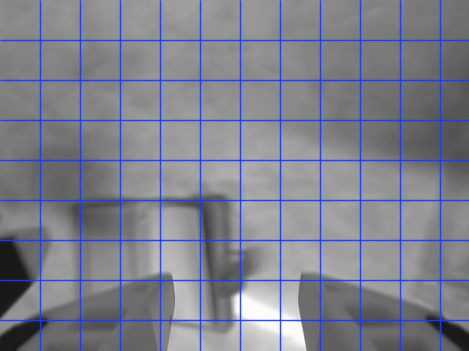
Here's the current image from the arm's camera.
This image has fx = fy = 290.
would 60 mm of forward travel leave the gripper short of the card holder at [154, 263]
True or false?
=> True.
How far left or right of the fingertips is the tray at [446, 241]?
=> 130 mm right.
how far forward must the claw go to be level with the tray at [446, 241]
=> 71 mm.
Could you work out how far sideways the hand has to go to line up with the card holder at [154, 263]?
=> 68 mm left.
